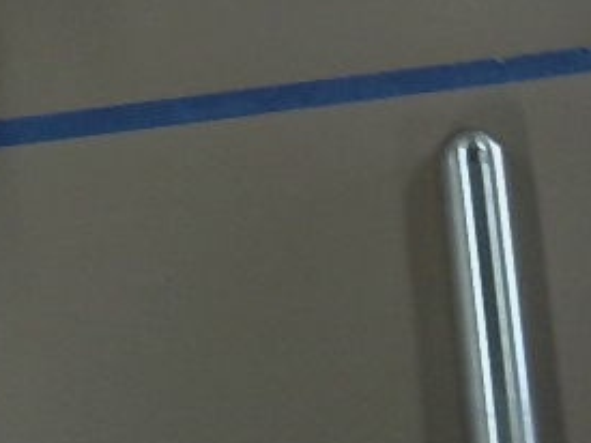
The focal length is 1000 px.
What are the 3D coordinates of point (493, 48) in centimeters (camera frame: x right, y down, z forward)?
(7.3, -6.3, 36.3)

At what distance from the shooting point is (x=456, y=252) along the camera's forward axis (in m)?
0.36

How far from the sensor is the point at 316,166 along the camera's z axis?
362mm

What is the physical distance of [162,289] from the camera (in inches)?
14.22

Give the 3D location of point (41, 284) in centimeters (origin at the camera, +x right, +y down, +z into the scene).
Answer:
(-9.0, 2.2, 35.9)

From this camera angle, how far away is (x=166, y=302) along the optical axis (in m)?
0.36

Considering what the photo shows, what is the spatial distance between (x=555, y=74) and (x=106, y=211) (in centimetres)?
17.1

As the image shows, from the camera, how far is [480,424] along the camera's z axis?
0.36 m

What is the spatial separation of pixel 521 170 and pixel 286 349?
0.11 meters

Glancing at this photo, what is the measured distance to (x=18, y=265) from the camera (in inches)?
14.12

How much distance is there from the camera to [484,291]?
36.3 centimetres

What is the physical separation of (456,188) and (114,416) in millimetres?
146

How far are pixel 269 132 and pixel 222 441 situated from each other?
0.364ft

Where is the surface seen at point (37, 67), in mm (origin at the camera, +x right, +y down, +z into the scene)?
(-93, -55, 357)

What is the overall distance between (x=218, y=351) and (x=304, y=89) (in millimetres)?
99

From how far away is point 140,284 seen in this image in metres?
0.36

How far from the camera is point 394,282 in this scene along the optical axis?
364mm

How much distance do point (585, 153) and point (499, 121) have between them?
33 millimetres
